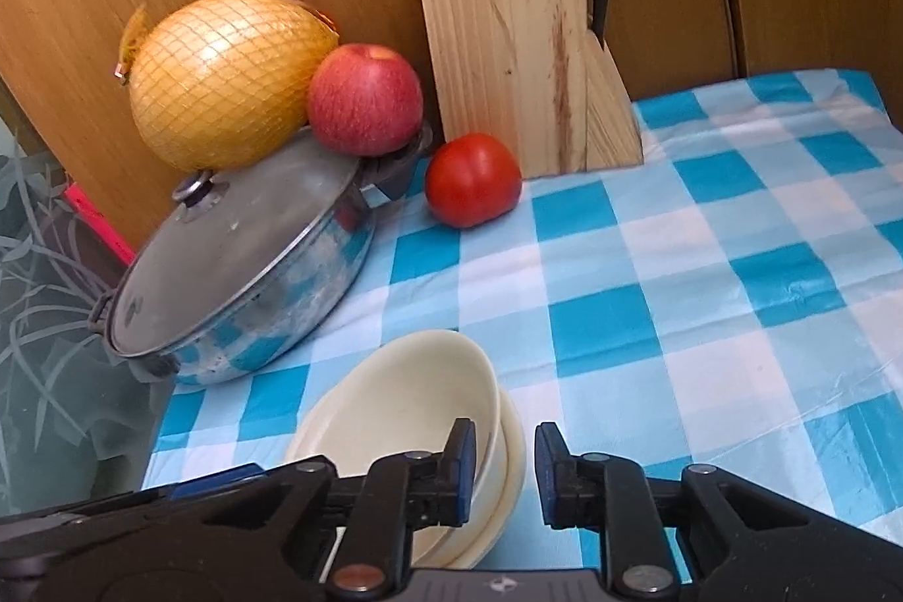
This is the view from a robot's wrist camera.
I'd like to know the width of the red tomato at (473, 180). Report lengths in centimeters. 6.9 centimeters
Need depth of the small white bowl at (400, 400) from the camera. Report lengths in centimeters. 18.8 centimeters
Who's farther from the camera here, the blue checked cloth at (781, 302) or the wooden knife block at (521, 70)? the wooden knife block
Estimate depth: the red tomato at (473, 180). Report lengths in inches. 12.9 inches
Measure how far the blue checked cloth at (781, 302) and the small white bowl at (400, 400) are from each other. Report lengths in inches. 8.0 inches
